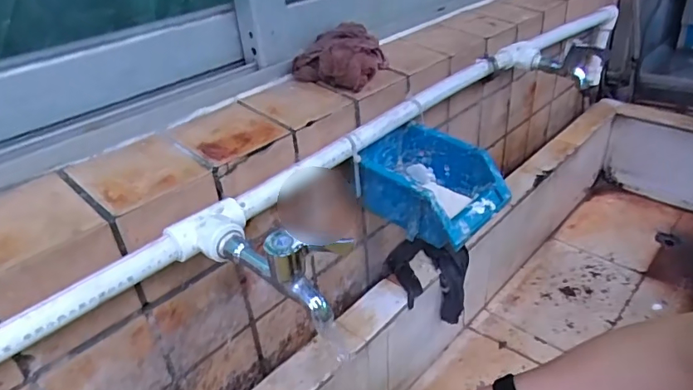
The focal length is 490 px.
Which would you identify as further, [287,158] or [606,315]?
[606,315]

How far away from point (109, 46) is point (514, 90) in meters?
0.698

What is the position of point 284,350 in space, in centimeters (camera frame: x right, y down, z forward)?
(-8.3, 20.6, 64.4)

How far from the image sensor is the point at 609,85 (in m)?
1.265

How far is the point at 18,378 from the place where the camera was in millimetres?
395

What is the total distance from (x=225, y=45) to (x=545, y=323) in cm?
71.7

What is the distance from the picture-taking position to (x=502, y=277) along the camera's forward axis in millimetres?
1011

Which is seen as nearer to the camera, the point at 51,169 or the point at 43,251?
the point at 43,251

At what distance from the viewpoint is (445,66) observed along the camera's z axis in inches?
29.16

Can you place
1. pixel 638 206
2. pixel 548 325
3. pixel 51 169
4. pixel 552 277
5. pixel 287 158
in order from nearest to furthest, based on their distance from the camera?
pixel 51 169 < pixel 287 158 < pixel 548 325 < pixel 552 277 < pixel 638 206

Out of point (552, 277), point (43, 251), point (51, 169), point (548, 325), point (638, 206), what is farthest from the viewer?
point (638, 206)

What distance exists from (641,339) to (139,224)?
445 millimetres

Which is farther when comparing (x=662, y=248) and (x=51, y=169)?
(x=662, y=248)

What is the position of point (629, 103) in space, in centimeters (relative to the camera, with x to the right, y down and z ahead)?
(70.4, -22.8, 123.6)

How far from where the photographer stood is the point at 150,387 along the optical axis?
1.624 ft

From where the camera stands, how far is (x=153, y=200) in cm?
43.7

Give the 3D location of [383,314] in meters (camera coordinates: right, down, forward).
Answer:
(0.051, 0.162, 0.664)

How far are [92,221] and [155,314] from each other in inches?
4.66

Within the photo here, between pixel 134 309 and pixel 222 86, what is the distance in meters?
0.283

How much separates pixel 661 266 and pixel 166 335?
97.3 cm

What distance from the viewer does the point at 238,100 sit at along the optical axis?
1.943ft

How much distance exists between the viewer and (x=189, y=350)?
0.519m

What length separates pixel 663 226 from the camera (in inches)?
43.60
